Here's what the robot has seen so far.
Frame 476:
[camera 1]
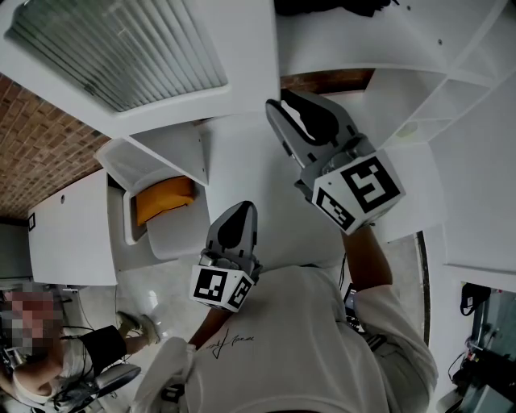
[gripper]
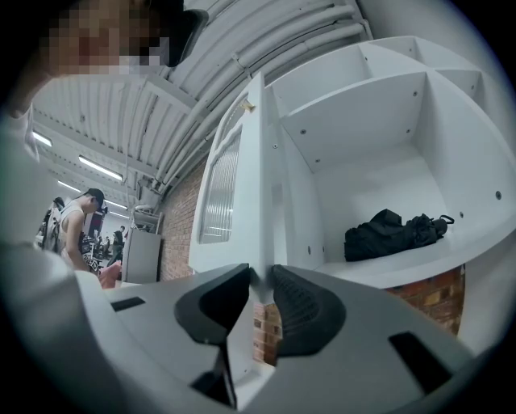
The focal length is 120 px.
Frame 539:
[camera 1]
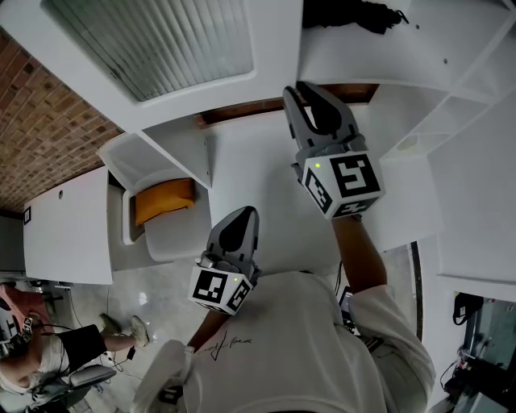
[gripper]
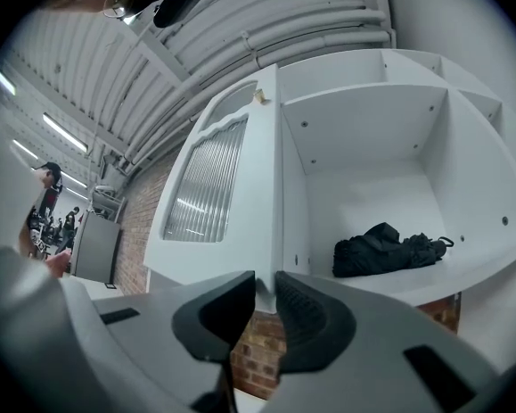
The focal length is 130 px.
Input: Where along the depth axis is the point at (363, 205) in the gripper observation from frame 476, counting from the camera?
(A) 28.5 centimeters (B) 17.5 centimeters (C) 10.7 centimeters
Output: (A) 28.5 centimeters
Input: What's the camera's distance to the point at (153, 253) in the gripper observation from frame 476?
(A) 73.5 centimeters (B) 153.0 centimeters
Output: (B) 153.0 centimeters
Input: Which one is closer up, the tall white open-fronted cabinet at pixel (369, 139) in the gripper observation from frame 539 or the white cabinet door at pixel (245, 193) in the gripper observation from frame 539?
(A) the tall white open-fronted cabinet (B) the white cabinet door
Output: (B) the white cabinet door
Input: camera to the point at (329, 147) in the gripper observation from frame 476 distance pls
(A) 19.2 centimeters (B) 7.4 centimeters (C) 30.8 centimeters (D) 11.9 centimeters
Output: (C) 30.8 centimeters
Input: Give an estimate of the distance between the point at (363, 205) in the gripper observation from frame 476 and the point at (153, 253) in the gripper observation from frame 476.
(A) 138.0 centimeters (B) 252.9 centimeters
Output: (B) 252.9 centimeters
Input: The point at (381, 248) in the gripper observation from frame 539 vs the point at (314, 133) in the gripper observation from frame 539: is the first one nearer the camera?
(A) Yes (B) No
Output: (A) Yes
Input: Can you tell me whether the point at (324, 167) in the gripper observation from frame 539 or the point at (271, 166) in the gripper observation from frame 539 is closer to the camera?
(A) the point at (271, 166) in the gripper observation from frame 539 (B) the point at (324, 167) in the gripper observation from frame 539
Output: (A) the point at (271, 166) in the gripper observation from frame 539
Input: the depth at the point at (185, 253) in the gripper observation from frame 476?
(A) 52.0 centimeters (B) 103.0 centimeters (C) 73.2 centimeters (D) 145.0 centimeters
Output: (B) 103.0 centimeters
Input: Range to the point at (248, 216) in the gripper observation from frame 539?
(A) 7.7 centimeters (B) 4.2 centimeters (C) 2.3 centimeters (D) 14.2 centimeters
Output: (D) 14.2 centimeters
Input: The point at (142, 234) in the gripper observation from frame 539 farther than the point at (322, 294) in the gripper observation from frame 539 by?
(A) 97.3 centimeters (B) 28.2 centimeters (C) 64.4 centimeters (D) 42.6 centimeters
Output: (A) 97.3 centimeters
